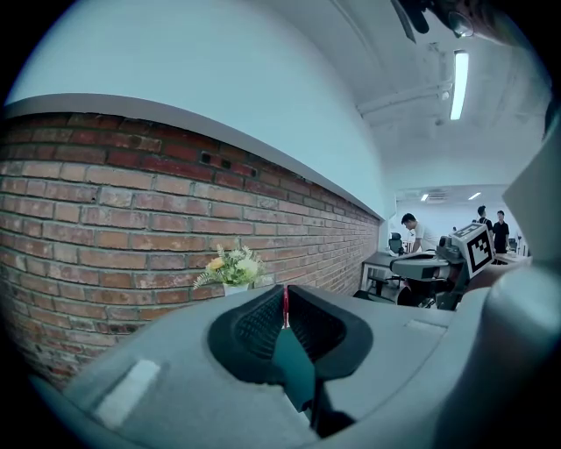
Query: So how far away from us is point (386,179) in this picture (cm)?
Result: Approx. 231.3 cm
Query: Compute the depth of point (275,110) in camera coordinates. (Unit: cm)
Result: Approx. 41.4 cm
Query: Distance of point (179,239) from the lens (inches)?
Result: Approx. 13.8 in
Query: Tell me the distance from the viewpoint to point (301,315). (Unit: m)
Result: Approx. 0.079 m
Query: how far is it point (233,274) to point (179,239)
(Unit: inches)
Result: Approx. 8.2 in
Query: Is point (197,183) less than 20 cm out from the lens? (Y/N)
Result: N
